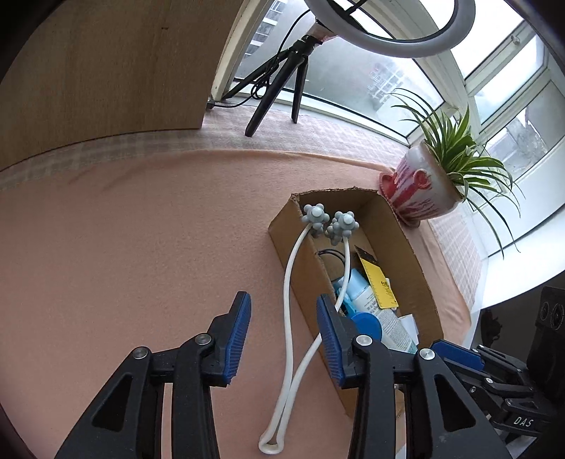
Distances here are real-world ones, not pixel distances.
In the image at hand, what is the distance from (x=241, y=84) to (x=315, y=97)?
257 mm

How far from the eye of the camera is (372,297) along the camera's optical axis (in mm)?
223

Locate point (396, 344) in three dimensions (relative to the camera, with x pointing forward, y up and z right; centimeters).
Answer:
(19.3, -11.2, 12.1)

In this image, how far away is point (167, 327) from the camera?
0.157m

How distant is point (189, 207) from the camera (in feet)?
0.710

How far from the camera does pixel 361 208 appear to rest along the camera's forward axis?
0.317 m

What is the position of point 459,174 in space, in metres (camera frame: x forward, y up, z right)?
(0.292, 0.123, 0.326)

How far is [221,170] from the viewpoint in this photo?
0.259 metres

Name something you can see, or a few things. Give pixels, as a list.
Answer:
- white massager (287, 318)

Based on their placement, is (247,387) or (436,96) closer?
(247,387)

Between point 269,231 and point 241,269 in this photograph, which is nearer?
point 241,269

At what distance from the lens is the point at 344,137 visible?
0.491 m

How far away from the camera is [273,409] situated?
6.33 inches

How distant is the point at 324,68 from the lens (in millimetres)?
401

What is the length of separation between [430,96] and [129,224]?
1007mm

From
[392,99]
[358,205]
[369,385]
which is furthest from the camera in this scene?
[392,99]

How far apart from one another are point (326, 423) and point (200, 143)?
0.385m

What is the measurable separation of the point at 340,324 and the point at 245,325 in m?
0.044
